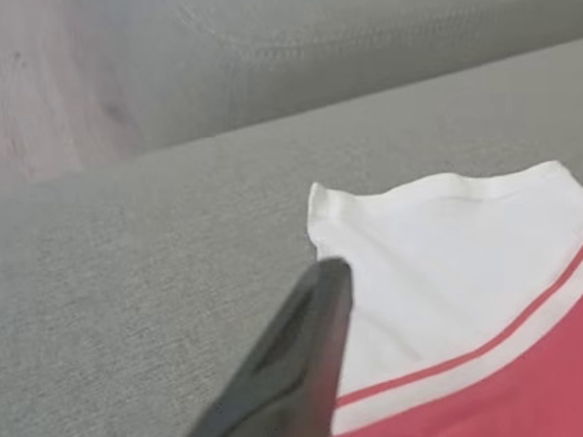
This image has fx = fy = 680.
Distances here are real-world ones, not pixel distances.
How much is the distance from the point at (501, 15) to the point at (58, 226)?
About 39.4 cm.
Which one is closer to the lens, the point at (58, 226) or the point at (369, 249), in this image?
The point at (369, 249).
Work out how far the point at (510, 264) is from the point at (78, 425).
About 17.4 cm.
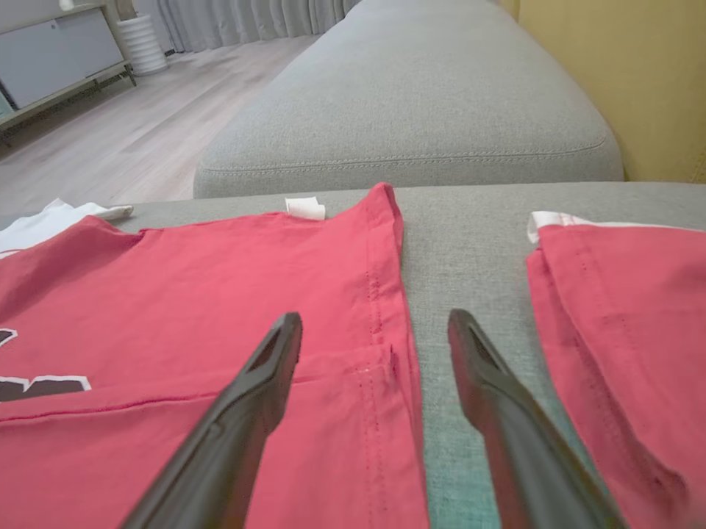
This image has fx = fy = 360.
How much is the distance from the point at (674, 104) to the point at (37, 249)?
About 56.2 cm.
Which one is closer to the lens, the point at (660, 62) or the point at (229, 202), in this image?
The point at (229, 202).
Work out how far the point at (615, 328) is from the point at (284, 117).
About 48.2 cm.
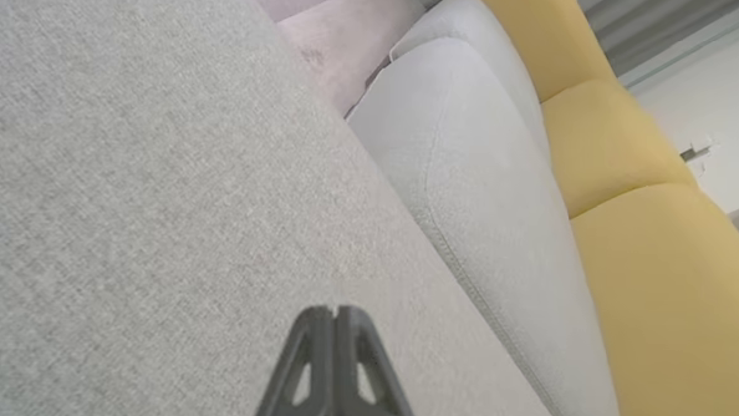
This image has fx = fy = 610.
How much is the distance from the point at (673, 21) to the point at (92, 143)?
About 383.3 cm.
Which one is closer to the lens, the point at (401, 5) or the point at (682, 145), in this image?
The point at (682, 145).
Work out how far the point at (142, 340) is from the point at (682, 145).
About 261.9 cm.
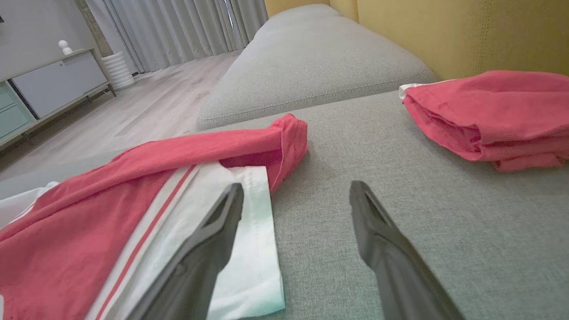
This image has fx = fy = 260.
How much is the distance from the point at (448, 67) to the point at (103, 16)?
About 408.6 cm.
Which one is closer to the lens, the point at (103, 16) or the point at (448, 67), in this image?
The point at (448, 67).
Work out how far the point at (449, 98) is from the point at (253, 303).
About 22.8 cm.
